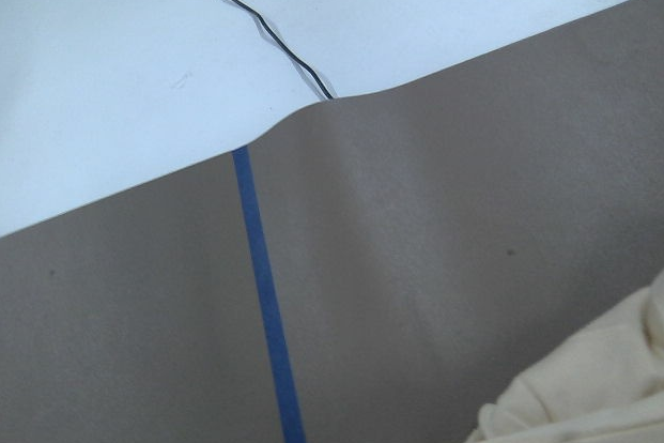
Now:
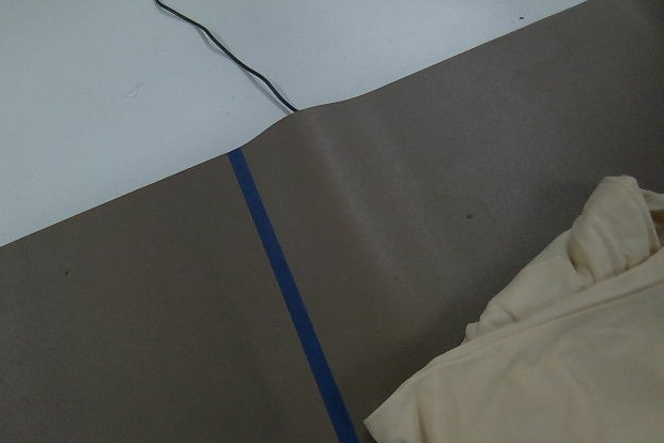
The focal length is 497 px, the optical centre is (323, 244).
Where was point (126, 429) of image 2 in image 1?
out of view
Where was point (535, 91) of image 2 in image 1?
[625, 89]
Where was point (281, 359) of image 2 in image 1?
[247, 405]
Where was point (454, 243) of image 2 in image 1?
[485, 285]
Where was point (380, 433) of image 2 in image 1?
out of view
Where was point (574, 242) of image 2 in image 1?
[652, 307]
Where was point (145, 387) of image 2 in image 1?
[99, 413]
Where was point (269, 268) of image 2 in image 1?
[254, 290]
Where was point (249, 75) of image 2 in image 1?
[298, 67]
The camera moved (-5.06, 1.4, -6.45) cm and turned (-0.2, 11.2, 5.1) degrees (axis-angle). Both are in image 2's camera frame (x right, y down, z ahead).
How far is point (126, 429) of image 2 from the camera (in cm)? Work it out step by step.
In image 1: out of view, so can't triangulate
Depth by eye ≈ 28.9 cm
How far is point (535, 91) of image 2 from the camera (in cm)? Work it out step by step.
In image 1: (625, 89)
Lens distortion: small
Corrected for the turn = (625, 89) rotated by (0.2, -11.2, -5.1) degrees = (492, 81)
Parallax in x = 492 − 535 = -43 px
Pixels from centre = 492 − 323 = 169 px
Depth = (focal length × move right − pixels from centre × move ahead) ÷ parallax = (497 × (-5.06) − 169 × (-6.45)) ÷ (-43) = (-2514.82 − (-1090.05)) ÷ (-43) = -1424.77 ÷ (-43) = 33.1 cm
